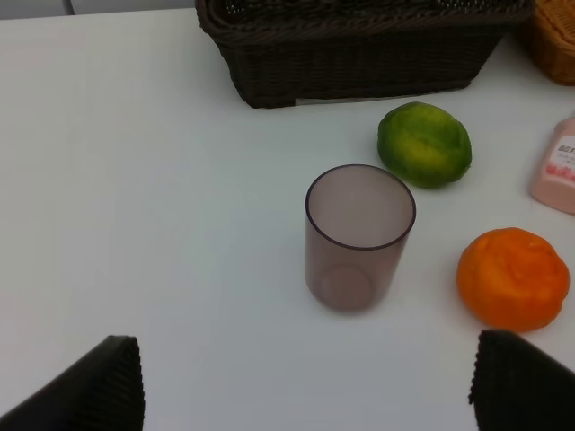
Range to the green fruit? around 433 mm
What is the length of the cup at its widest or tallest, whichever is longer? around 101 mm
